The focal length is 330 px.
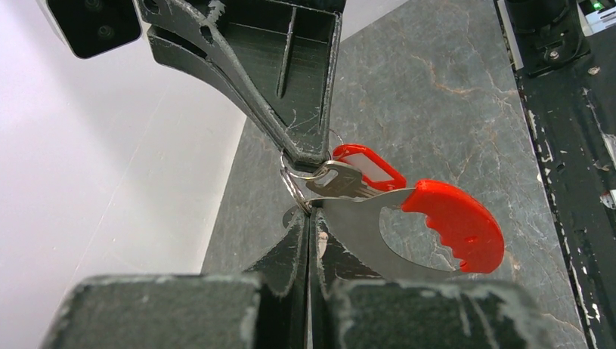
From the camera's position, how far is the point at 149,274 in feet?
2.378

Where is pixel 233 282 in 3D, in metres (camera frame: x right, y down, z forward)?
(-0.008, 0.011, 0.034)

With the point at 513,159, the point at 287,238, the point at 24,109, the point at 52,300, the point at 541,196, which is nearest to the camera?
the point at 287,238

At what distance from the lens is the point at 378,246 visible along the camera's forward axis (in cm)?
16.4

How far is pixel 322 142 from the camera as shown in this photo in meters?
0.142

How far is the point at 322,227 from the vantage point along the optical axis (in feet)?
0.396

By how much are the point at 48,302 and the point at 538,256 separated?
76.7cm

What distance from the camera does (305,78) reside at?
6.17 inches

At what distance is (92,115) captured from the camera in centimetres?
72.4

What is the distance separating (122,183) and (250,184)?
0.933 ft

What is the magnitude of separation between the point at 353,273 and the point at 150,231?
775 mm

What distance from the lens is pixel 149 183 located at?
77.8cm

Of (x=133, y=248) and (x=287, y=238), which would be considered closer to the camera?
(x=287, y=238)

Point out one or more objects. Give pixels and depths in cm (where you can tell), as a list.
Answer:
- red tag [451, 223]: 15.6 cm
- keyring [293, 191]
- red key [370, 165]: 15.6 cm
- silver key [342, 182]: 14.6 cm

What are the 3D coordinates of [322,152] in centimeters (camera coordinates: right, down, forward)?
(0.6, -1.0, 14.0)

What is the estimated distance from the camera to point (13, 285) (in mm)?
565

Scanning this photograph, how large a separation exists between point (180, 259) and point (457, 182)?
644 millimetres

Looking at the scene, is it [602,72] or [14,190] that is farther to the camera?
[14,190]
